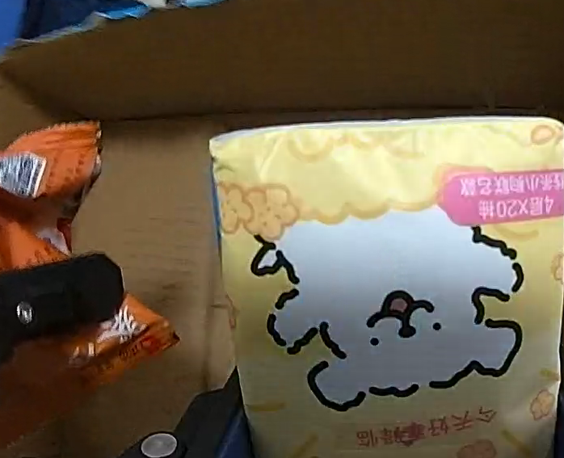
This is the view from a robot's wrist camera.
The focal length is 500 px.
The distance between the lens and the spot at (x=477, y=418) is 8.6cm.
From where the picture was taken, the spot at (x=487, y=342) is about 8.3cm away.
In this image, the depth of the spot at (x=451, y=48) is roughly 19.5cm.
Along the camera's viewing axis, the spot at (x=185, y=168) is 30.4cm out.
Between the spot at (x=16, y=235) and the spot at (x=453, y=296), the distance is 13.2cm.
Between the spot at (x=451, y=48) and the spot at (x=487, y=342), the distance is 15.4cm.
